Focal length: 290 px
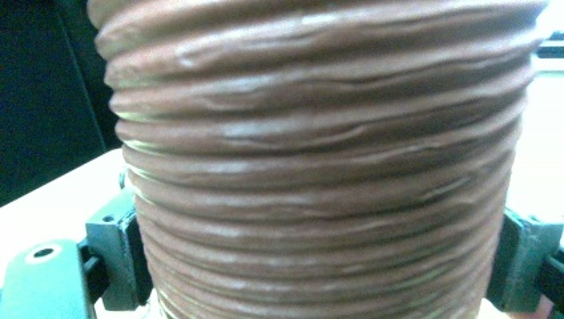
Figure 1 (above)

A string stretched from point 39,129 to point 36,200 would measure 0.750 m.
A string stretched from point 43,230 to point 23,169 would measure 0.818 m.
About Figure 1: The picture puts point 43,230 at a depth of 0.411 m.
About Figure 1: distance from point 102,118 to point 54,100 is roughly 0.193 m
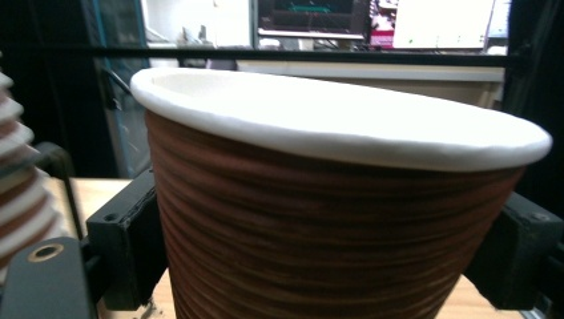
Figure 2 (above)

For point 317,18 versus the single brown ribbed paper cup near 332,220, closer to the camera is the single brown ribbed paper cup near 332,220.
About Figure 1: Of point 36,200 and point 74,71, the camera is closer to point 36,200.
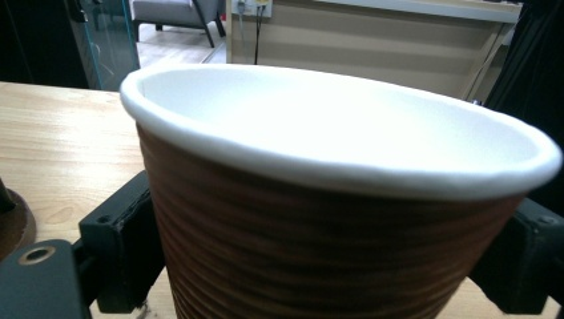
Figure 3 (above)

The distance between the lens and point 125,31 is 1.617 m.
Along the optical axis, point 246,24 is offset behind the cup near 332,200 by 1.197 m.
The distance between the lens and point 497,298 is 0.073 m.
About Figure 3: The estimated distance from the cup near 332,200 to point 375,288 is 0.021 m.
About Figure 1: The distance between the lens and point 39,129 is 1.047 m.
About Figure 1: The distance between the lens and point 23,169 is 1.003 m.
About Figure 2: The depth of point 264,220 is 0.046 m.
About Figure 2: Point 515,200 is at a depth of 0.072 m.
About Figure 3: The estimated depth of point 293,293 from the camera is 0.051 m.
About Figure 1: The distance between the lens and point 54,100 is 1.088 m.
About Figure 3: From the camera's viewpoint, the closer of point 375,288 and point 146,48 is point 375,288.
